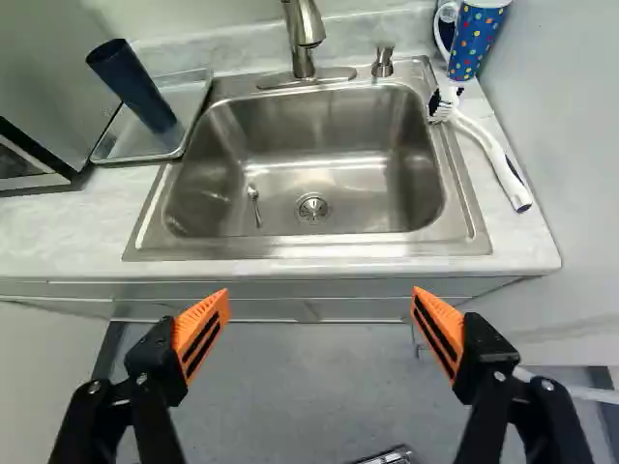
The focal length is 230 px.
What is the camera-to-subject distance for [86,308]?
79.7 centimetres

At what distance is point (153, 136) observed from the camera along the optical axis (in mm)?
560

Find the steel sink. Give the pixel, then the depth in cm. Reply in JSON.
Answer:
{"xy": [319, 154], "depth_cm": 72.5}

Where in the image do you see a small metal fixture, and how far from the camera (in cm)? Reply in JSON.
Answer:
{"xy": [383, 63], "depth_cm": 54.6}

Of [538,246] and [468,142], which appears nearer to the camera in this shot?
[538,246]

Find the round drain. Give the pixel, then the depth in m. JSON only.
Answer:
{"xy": [313, 206], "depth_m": 0.689}

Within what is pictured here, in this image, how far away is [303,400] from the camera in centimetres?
103.1

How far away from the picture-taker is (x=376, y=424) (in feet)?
3.194

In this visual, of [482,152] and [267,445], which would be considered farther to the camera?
[267,445]

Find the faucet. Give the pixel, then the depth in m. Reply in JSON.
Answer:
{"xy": [305, 34], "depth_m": 0.343}

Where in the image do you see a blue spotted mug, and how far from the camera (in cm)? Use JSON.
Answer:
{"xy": [474, 42], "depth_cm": 45.0}

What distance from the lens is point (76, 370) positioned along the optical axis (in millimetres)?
1061

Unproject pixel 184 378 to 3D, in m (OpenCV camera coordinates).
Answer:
(-0.072, 0.074, 0.123)

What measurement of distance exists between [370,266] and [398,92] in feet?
1.490

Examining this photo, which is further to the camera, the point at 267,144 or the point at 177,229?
the point at 267,144

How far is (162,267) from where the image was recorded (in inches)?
15.92

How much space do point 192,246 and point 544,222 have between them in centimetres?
58.5

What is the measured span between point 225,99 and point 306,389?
1156 mm

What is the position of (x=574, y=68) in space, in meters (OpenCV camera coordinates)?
(0.347, -0.234, 0.296)

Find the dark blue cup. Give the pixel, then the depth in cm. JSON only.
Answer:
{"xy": [140, 86], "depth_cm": 47.4}

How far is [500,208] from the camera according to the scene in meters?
0.379

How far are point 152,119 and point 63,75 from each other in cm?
17.6

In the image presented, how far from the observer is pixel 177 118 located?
0.582m
